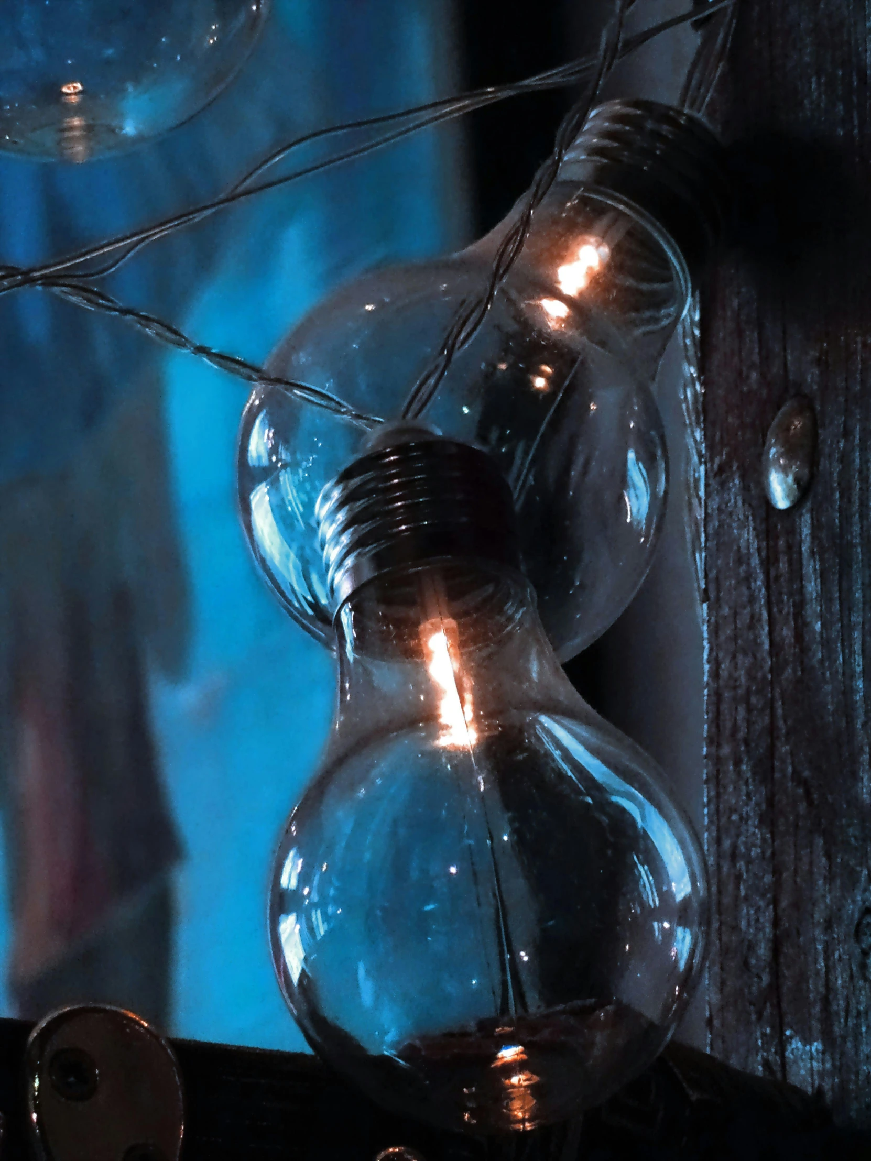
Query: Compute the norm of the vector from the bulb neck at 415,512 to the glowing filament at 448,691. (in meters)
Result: approximately 0.029 m
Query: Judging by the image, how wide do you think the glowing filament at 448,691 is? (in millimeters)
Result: approximately 4 mm
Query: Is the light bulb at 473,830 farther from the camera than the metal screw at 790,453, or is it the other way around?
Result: the metal screw
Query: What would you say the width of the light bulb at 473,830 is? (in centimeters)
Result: approximately 5.2 cm
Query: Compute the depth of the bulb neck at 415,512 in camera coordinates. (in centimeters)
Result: approximately 24.2 cm
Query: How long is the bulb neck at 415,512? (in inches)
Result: approximately 1.0 in
